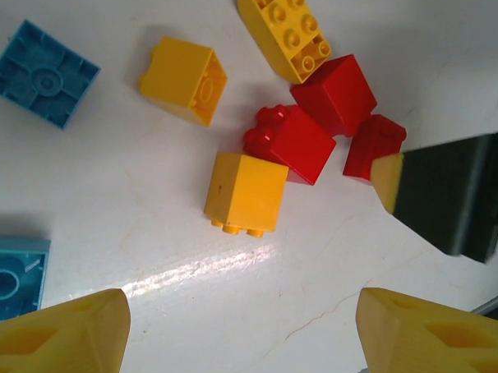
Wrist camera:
> In terms of the image's left and right, which way does the yellow lego at column 184, row 79 go to reach the red lego at column 338, row 99?
right
> is the blue lego at column 38, row 74 left or right of the yellow lego at column 184, row 79 in this picture?
left
> Quick question: up or down in the image to get the gripper away from the red lego at column 338, row 99?
down
